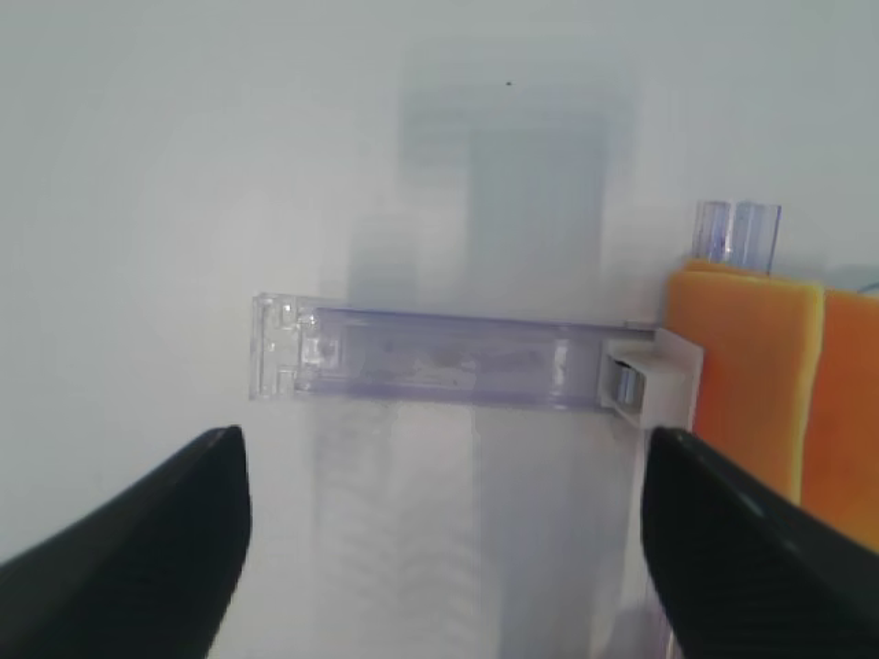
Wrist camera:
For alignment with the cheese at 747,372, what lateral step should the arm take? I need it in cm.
right 8.6cm
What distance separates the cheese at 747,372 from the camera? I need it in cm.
approximately 19.0cm
